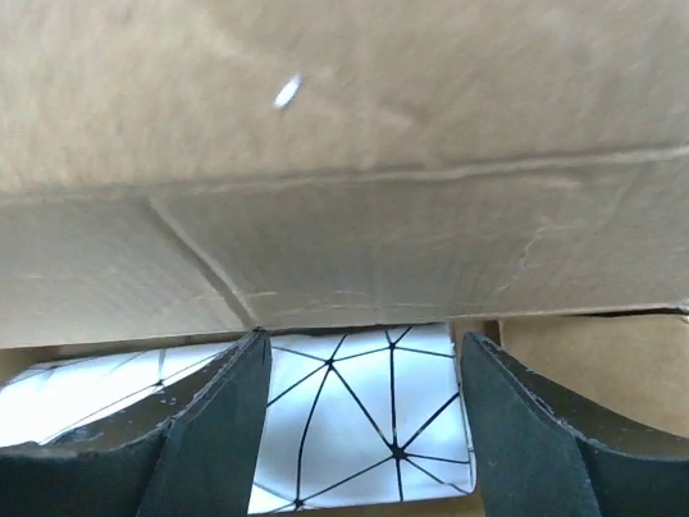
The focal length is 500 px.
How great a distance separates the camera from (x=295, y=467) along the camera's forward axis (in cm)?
15.5

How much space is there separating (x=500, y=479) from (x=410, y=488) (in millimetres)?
58

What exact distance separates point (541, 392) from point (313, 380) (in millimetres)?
84

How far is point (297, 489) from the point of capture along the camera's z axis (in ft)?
0.505

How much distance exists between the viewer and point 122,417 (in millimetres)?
85

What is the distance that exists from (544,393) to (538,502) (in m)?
0.022

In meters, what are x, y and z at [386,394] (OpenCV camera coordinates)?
(0.013, 0.043, 0.155)

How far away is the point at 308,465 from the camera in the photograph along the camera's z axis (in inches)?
6.07

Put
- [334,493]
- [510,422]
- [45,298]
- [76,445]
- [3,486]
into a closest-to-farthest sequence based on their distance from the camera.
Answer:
[3,486], [76,445], [510,422], [45,298], [334,493]

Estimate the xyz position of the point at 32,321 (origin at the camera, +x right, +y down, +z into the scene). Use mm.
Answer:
(-82, 17, 134)

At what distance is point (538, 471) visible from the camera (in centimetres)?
7.6

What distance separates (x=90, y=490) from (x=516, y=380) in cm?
7.7

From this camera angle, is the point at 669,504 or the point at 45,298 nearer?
the point at 669,504

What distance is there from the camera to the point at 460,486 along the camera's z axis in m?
0.147

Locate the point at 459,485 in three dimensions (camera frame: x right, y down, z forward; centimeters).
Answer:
(3.5, 6.9, 14.7)

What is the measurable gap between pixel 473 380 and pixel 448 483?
43 mm

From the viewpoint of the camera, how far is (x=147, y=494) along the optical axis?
67 millimetres

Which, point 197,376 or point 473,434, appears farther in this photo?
point 473,434

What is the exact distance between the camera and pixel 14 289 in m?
0.115

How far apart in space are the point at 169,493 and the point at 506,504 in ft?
0.205

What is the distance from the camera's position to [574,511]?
2.45 inches

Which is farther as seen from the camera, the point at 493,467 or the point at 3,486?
the point at 493,467

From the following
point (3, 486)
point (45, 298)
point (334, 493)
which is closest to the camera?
point (3, 486)
